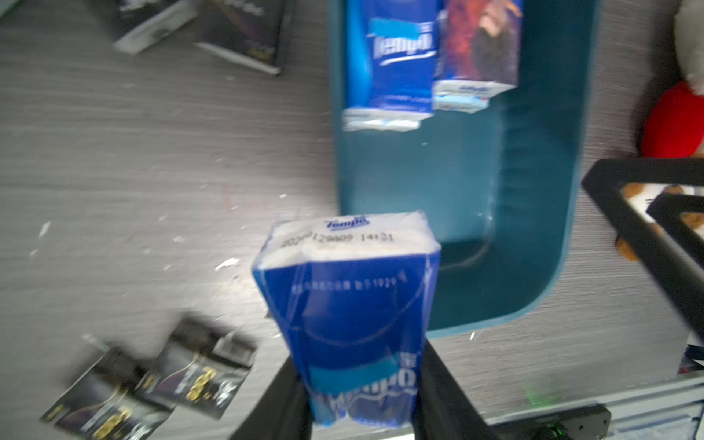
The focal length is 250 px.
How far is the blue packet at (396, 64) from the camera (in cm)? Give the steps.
Real span ~ 4.9 cm
Edge pixels: (346, 63), (434, 66)
Apparent span = sqrt((434 - 346)**2 + (66 - 63)**2) = 88 px
Distance from the camera = focal length * real span / apparent span = 250 * 4.9 / 88 = 13.9 cm
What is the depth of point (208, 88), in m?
0.167
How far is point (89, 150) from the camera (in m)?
0.159
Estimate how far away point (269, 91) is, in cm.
17.6
